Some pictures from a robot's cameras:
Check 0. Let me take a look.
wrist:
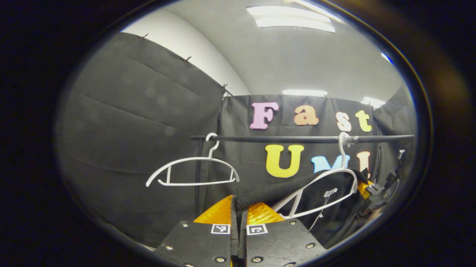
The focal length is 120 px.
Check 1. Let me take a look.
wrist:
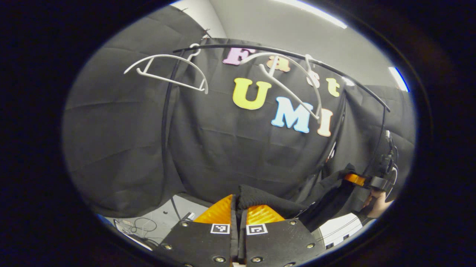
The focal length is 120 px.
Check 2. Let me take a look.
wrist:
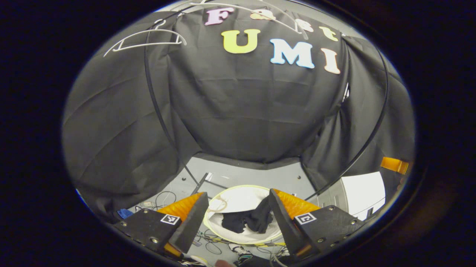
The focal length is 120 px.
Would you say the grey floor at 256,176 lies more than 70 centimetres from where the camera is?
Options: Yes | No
Yes
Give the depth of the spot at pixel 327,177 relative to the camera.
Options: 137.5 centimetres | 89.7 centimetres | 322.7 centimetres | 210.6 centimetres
89.7 centimetres
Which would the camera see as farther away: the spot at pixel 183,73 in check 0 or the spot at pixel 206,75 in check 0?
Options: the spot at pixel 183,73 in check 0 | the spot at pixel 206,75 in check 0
the spot at pixel 206,75 in check 0
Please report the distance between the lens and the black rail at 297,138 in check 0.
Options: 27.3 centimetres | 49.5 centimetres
27.3 centimetres
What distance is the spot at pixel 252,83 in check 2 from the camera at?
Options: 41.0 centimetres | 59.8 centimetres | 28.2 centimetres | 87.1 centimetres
87.1 centimetres
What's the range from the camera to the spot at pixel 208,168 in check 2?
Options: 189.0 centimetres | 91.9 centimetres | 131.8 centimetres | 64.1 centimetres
131.8 centimetres
